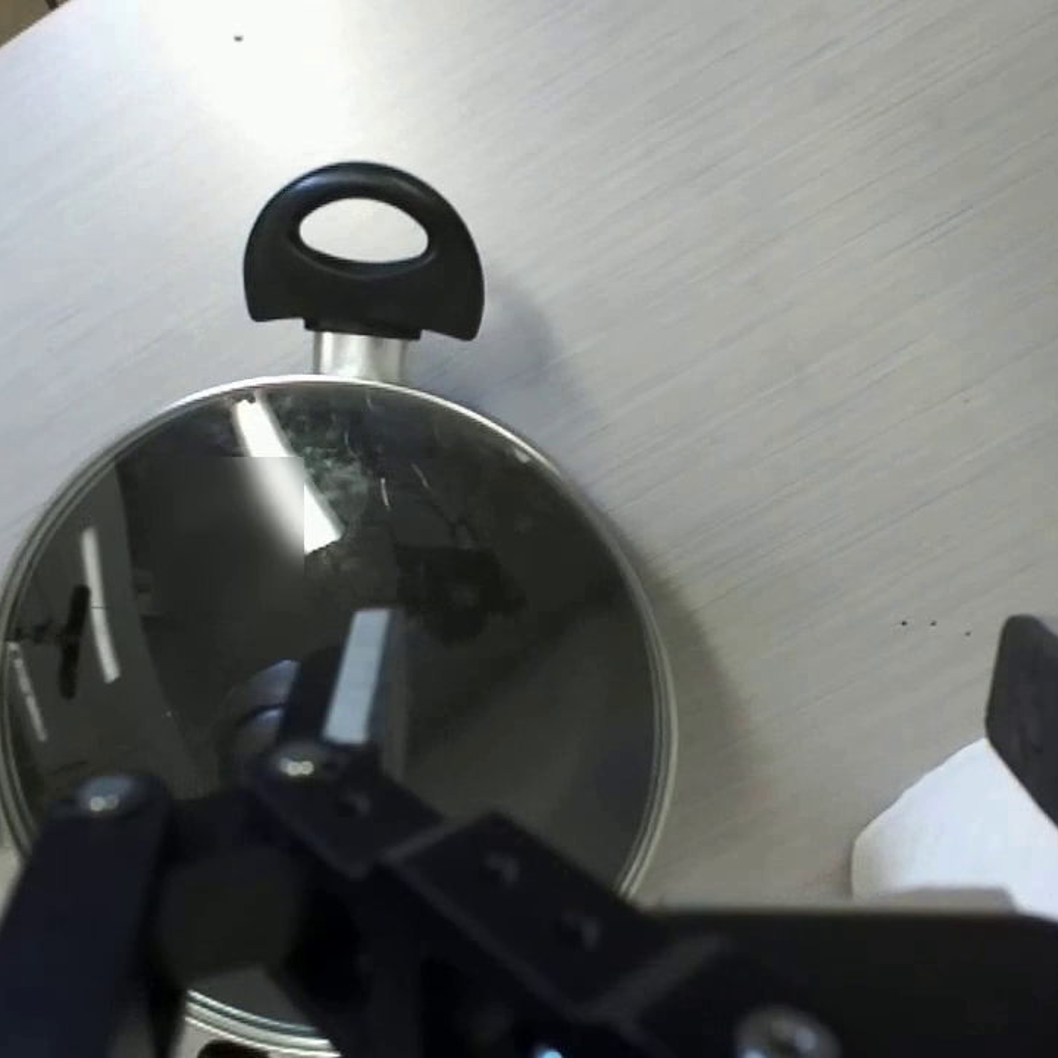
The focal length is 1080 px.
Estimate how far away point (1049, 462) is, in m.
0.451
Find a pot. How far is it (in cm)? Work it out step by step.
Location: (310, 497)
Endpoints: (55, 497), (612, 536)
Apparent span = √((612 - 55)² + (536 - 497)²) = 558 px
True span ≈ 19.3 cm
Depth = focal length × true span / apparent span = 1080 × 19.3 / 558 = 37.4 cm
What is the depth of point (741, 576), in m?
0.468
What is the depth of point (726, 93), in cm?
44.0
